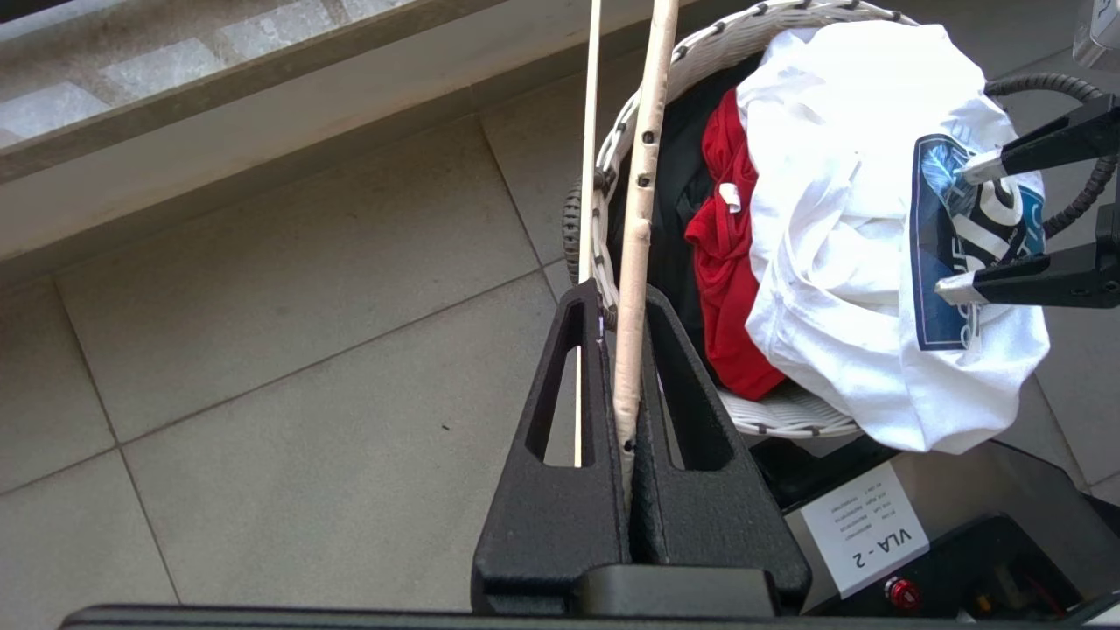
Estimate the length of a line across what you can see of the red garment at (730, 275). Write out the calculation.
Physical size: about 24.4 cm
Edge pixels: (709, 118), (747, 398)
Apparent size = sqrt((747 - 709)^2 + (398 - 118)^2) = 283 px
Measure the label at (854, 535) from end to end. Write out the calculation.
Physical size: about 9.8 cm
Edge pixels: (821, 552), (911, 507)
Apparent size = sqrt((911 - 821)^2 + (552 - 507)^2) = 101 px
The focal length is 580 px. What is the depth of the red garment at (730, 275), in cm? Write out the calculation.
Depth = focal length * physical size / apparent size = 580 * 24.4 / 283 = 50.0 cm
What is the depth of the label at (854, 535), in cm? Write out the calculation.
Depth = focal length * physical size / apparent size = 580 * 9.8 / 101 = 56.3 cm
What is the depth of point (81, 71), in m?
0.48
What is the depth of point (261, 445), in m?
0.73
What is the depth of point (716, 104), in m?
0.51
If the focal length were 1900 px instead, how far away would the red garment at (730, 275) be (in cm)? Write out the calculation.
Depth = focal length * physical size / apparent size = 1900 * 24.4 / 283 = 163.8 cm
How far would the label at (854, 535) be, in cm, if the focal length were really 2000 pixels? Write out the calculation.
Depth = focal length * physical size / apparent size = 2000 * 9.8 / 101 = 194.1 cm
